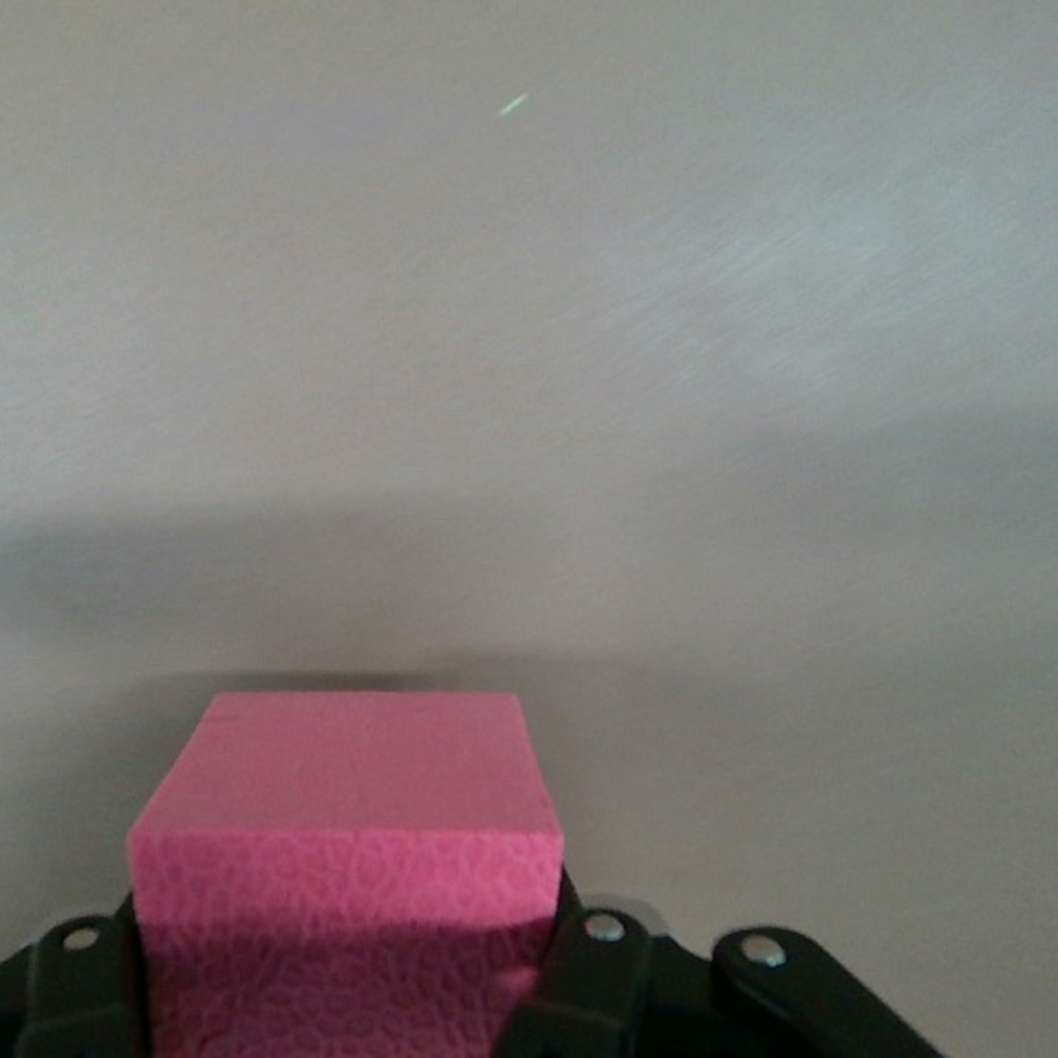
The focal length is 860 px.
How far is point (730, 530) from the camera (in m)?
0.21
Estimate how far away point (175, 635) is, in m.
0.22
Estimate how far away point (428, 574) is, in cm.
21.2
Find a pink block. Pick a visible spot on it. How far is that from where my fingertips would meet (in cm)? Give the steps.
Where the fingertips would meet: pixel (363, 843), depth ≈ 16.4 cm
Pink block: pixel (349, 854), depth ≈ 11.1 cm
Ahead = object depth − fingertip depth = 11.1 − 16.4 = -5.3 cm
Right of the fingertips ≈ 0.2 cm
Down from the fingertips ≈ -1.8 cm
Distance = √(ahead² + right² + down²) = √((-5.3)² + 0.2² + (-1.8)²) = 5.6 cm
